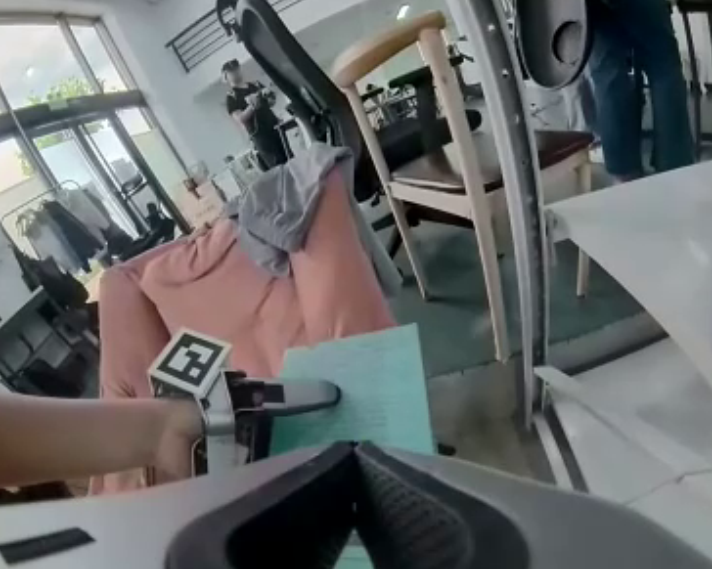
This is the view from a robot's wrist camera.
Estimate how far from the lens the book at (360, 392) is. [cm] approx. 29.8 cm
What depth does the camera see the surface at (182, 51) at (cm)? approx. 443.2 cm
The surface at (460, 237) vs the wooden chair at (448, 100): is the first one nearer the camera? (yes/no) no
How do the surface at (267, 282) and the surface at (204, 112) compare, which is closer to the camera? the surface at (267, 282)
From this vantage point, how far off is the surface at (272, 448) (cm)? approx. 26.5 cm
depth from camera for the surface at (443, 92)
[cm] approx. 37.2 cm
